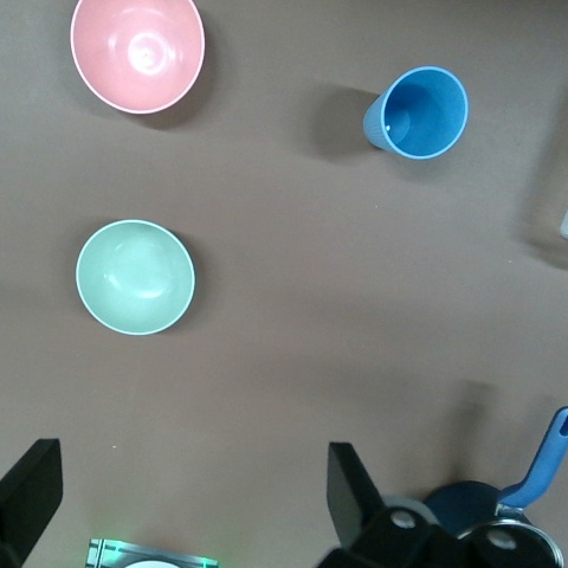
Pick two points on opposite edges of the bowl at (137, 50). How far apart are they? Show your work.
True span ~ 13.4 cm
Opposite edges: (73, 56), (202, 56)
Apparent span = 202 - 73 = 129 px
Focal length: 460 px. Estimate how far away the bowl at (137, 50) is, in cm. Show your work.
Depth = focal length * true span / apparent span = 460 * 13.4 / 129 = 47.8 cm
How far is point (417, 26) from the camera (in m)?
0.509
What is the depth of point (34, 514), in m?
0.129
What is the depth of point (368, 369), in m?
0.616
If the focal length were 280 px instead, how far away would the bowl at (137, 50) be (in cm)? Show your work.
Depth = focal length * true span / apparent span = 280 * 13.4 / 129 = 29.1 cm
